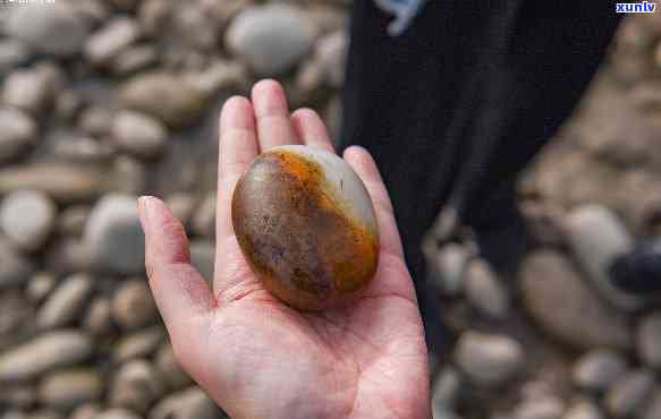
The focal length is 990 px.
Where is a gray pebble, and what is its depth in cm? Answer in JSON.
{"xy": [569, 305], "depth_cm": 108.1}
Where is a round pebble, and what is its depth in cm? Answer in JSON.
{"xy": [489, 358], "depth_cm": 105.4}
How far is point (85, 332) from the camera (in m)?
1.051
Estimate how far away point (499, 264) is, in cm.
110.9
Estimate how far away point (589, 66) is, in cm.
84.5
